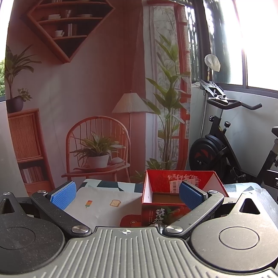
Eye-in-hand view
Which of the point at (30, 91) or the point at (126, 139) is the shorter distance from the camera?
[A] the point at (126, 139) [B] the point at (30, 91)
=> [B]
How distant is the point at (251, 124) from the tabletop at (96, 203)?
[A] 1388 mm [B] 701 mm
=> [A]
Say which is more distant from the camera: the tabletop at (96, 203) or the point at (91, 69).
[A] the point at (91, 69) [B] the tabletop at (96, 203)
=> [A]
Depth estimate for the point at (251, 124), please.
[A] 8171 mm [B] 4294 mm [C] 1186 mm [D] 2256 mm
=> [C]
How far away from the viewer does the point at (92, 51) sit?
[A] 377 mm [B] 1733 mm [C] 808 mm [D] 3717 mm
=> [C]
In terms of distance to the camera, which is greater: the point at (15, 184) or the point at (235, 41)?
[A] the point at (235, 41) [B] the point at (15, 184)
=> [A]
